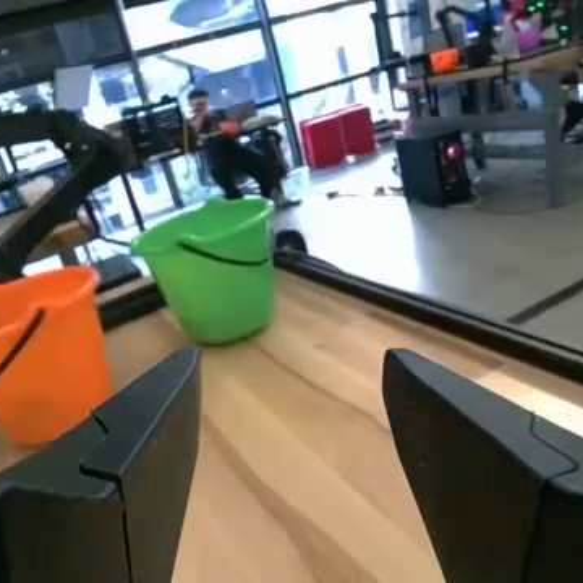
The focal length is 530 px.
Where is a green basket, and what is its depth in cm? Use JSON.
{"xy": [204, 250], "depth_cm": 52.1}
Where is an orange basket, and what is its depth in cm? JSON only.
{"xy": [18, 345], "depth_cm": 42.7}
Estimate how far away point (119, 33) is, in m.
4.621
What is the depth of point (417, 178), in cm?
389.9
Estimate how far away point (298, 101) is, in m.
5.184
